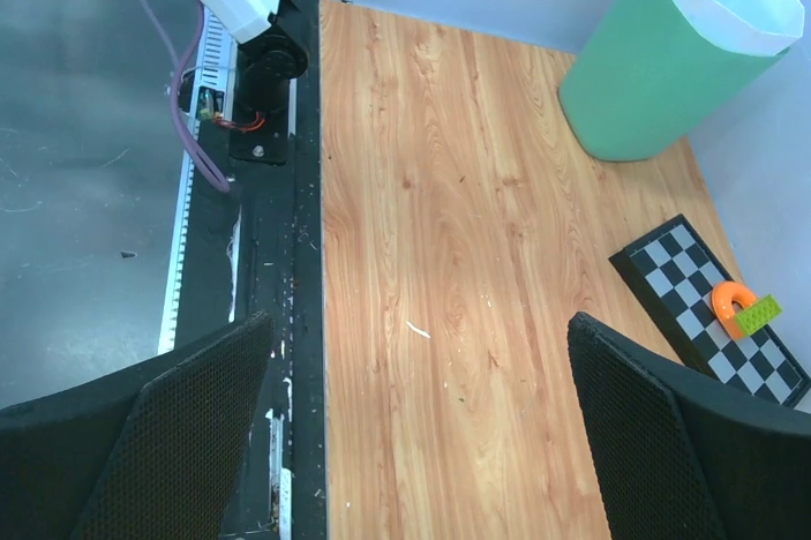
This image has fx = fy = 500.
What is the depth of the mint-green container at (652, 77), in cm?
75.4
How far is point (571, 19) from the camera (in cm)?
94.2
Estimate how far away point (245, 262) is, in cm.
55.7
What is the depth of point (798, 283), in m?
0.756
